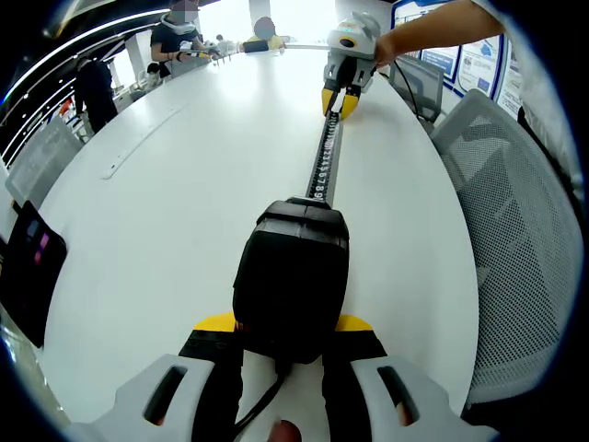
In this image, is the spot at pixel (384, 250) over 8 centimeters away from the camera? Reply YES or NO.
YES

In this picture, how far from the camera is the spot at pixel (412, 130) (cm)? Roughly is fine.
30 centimeters

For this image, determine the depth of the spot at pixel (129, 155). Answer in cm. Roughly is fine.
30 centimeters

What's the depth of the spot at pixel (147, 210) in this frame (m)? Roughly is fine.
0.20 meters

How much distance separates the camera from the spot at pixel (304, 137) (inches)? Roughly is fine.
11 inches

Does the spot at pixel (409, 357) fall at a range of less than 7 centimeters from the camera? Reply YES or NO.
NO

